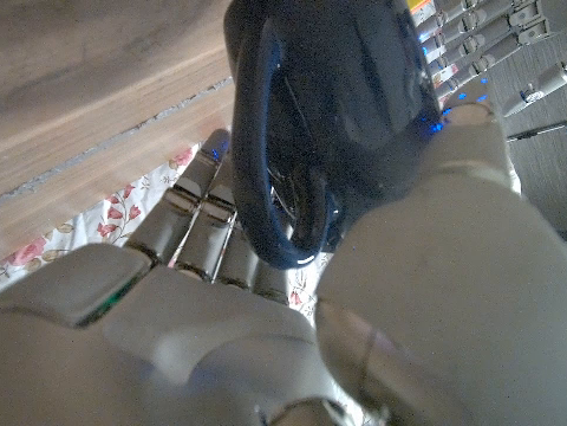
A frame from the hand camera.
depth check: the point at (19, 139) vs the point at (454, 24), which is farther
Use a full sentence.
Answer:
Comparing how far the point at (19, 139) and the point at (454, 24) are from the camera, the farther is the point at (454, 24).
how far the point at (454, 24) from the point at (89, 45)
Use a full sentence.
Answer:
Between the point at (454, 24) and the point at (89, 45), the distance is 38.2 cm.
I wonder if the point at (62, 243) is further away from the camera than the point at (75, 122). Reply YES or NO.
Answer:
YES
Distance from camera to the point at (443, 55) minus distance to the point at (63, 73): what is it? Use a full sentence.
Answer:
With the point at (63, 73) set to zero depth, the point at (443, 55) sits at 24.3 cm.
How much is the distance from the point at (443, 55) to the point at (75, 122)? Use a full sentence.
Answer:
Between the point at (443, 55) and the point at (75, 122), the distance is 40.7 cm.
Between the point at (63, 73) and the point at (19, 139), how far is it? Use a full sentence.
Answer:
distance from the point at (19, 139) to the point at (63, 73) is roughly 5.3 cm
